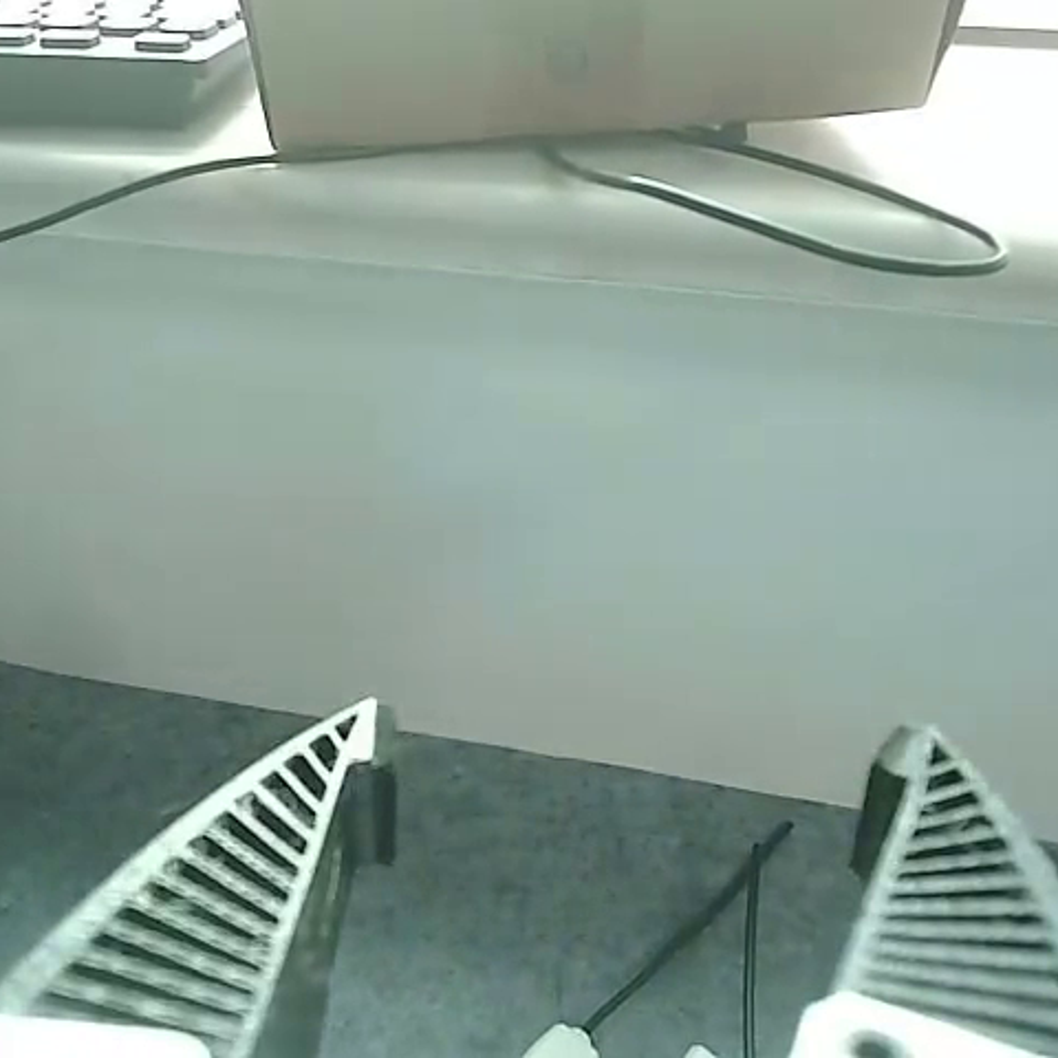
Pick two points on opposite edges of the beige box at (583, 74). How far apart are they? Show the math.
Real size ≈ 17.1 cm
Edges: (258, 74), (933, 74)
Size in the image = 933 - 258 = 675 px
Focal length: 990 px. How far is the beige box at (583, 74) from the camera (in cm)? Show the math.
Distance from the camera = focal length · real size / size in the image = 990 · 17.1 / 675 = 25.1 cm
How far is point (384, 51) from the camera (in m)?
0.25
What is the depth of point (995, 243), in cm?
23.6
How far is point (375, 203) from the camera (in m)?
0.27
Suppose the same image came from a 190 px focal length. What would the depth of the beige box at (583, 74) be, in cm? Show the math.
Distance from the camera = focal length · real size / size in the image = 190 · 17.1 / 675 = 4.8 cm
